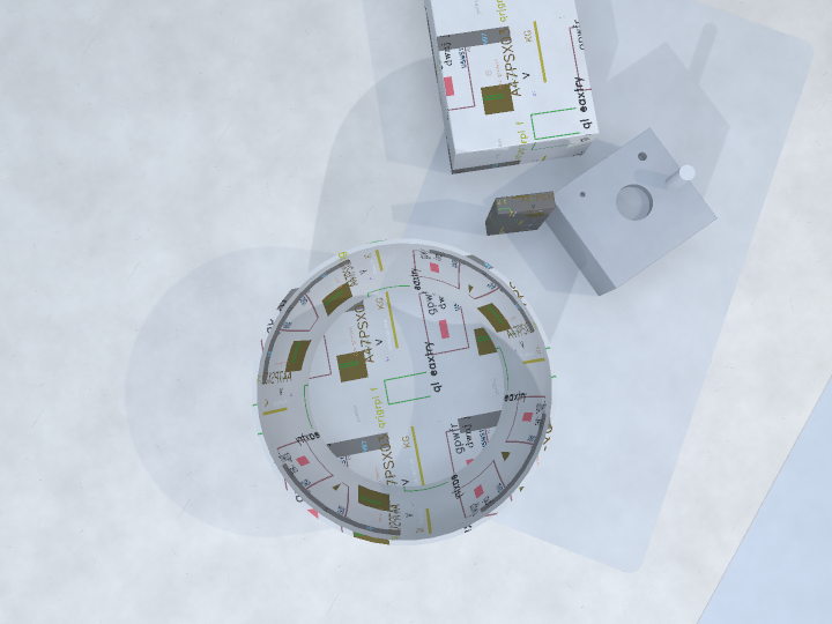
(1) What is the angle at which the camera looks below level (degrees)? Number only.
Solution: 84
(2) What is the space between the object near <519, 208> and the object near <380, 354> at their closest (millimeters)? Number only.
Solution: 48
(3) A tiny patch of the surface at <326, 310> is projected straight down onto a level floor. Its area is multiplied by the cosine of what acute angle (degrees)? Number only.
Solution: 67
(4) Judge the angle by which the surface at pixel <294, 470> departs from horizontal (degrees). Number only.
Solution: 85
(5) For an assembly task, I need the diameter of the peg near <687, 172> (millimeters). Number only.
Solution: 14
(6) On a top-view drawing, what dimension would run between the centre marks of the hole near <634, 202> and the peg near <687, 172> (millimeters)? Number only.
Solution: 41
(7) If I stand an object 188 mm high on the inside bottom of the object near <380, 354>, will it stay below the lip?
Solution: no
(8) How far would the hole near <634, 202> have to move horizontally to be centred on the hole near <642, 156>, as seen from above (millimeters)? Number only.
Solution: 45
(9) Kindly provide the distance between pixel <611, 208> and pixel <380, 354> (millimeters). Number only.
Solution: 264
